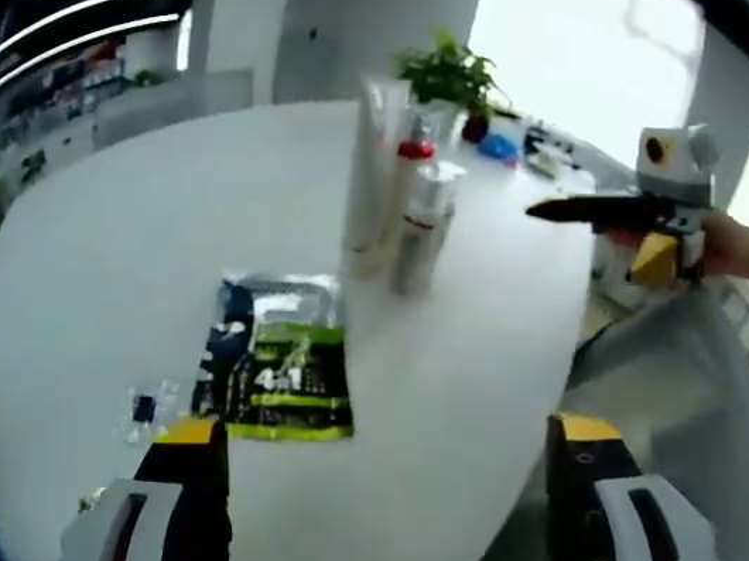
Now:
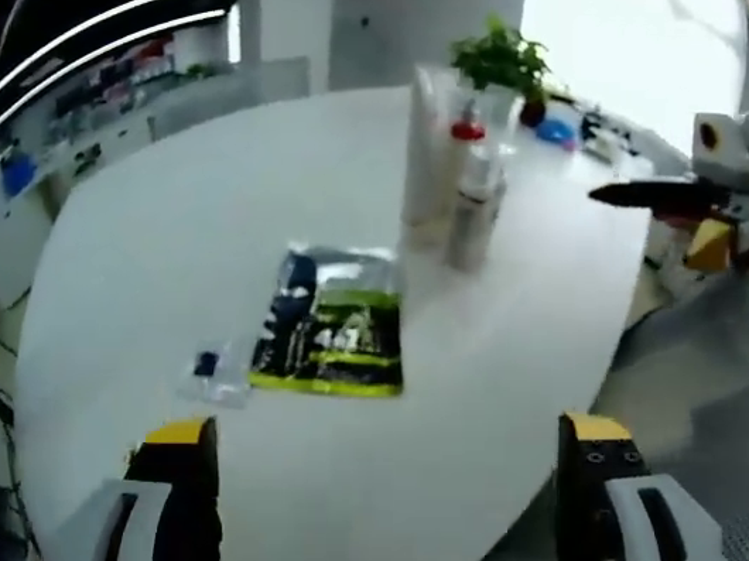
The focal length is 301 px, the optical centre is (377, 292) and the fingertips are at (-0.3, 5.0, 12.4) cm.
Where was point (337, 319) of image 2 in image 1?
[277, 357]
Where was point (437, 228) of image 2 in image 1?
[382, 254]
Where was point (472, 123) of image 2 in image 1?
[421, 142]
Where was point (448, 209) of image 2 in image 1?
[394, 234]
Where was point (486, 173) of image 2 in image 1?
[435, 196]
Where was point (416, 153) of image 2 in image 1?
[360, 173]
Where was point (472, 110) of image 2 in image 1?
[422, 128]
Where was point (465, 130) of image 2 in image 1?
[413, 149]
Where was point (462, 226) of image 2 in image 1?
[409, 253]
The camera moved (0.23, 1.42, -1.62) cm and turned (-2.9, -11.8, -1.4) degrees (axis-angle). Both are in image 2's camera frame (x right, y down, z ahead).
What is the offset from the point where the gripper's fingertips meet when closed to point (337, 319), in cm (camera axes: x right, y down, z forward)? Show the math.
Same point in image 1: (277, 357)
Lens distortion: too large to triangulate
Depth by eye ≈ 24.3 cm
Right of the camera = (x − centre x) × depth / focal length = (337 − 377) × 24.3 / 301 = -3.2 cm
Down from the camera = (y − centre y) × depth / focal length = (319 − 292) × 24.3 / 301 = 2.2 cm
Offset = (right, down, depth) − fingertips = (-3.2, 2.2, 24.3) − (-0.3, 5.0, 12.4) = (-2.9, -2.8, 11.9) cm
Between the fingers? no
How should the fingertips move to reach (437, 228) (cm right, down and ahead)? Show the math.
Same point in image 1: (382, 254)
Lens distortion: too large to triangulate
Depth by eye ≈ 29.8 cm
Right of the camera ≈ 6.1 cm
Down from the camera ≈ -6.6 cm
Offset = (right, down, depth) − fingertips = (6.1, -6.6, 29.8) − (-0.3, 5.0, 12.4) = (6.4, -11.6, 17.4) cm
Between the fingers? no
